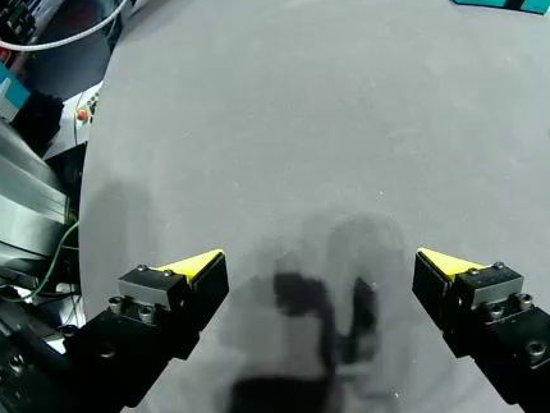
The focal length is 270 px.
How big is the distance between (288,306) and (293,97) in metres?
0.214

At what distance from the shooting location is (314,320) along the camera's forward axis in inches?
8.66

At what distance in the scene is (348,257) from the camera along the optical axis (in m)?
0.229

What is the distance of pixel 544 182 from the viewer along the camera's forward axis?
200mm

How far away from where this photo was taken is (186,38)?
1.122ft

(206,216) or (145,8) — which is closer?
(206,216)

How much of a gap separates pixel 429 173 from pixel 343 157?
3.47 inches

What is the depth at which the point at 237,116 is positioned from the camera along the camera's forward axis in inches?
11.25

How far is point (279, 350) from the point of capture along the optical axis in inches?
8.55

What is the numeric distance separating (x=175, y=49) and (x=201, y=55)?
57mm

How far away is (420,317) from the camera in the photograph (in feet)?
0.664

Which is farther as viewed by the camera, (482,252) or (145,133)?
(145,133)

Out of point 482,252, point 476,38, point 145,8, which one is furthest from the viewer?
point 145,8

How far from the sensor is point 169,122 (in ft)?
0.986

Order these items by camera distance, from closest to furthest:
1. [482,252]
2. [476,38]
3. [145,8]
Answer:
[482,252]
[476,38]
[145,8]

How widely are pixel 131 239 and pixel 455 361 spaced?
346mm

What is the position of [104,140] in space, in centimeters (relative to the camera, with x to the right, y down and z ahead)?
(-24.1, -7.7, 31.5)

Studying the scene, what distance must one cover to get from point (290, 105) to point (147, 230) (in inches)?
8.12

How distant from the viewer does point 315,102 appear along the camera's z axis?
0.274 meters

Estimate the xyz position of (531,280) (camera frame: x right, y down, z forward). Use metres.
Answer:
(0.257, 0.097, 0.181)

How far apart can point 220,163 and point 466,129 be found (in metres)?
0.271

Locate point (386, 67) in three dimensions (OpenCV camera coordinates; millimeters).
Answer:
(132, -165, 273)

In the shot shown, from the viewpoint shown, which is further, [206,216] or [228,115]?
[228,115]
